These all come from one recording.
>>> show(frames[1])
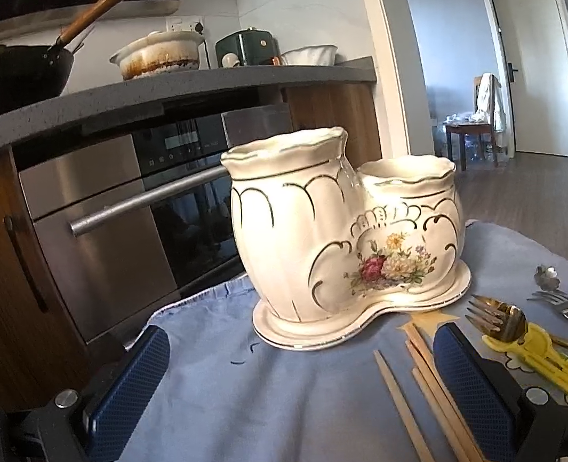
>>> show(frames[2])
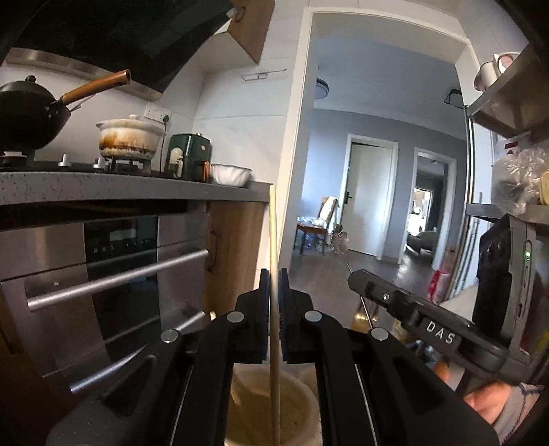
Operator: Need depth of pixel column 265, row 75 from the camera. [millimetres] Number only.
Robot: 956
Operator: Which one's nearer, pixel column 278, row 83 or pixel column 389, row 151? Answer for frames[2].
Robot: pixel column 278, row 83
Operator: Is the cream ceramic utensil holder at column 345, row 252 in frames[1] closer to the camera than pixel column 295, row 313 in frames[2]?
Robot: no
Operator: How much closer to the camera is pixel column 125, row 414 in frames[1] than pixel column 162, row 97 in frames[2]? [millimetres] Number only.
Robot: 793
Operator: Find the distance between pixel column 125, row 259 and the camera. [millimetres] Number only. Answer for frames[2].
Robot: 361
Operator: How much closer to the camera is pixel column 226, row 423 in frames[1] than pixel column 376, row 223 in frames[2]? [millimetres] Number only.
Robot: 3156
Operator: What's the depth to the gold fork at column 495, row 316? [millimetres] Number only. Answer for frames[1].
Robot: 193
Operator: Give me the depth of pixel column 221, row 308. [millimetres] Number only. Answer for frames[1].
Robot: 302
